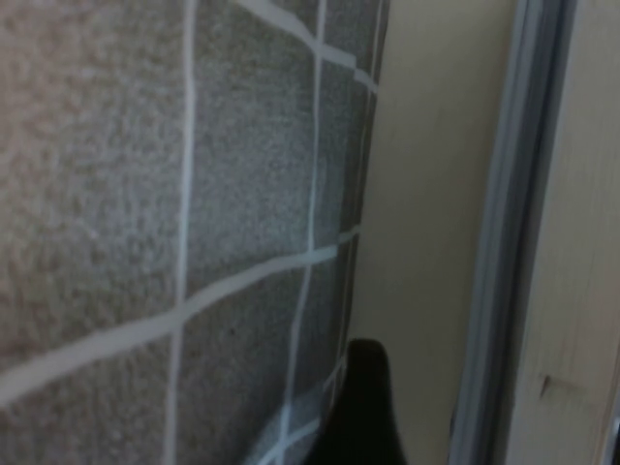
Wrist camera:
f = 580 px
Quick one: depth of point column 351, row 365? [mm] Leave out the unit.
100
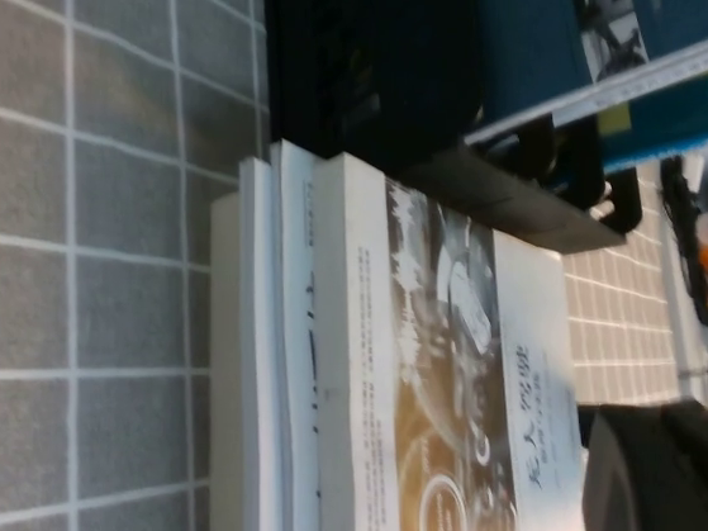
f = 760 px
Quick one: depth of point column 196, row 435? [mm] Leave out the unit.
286
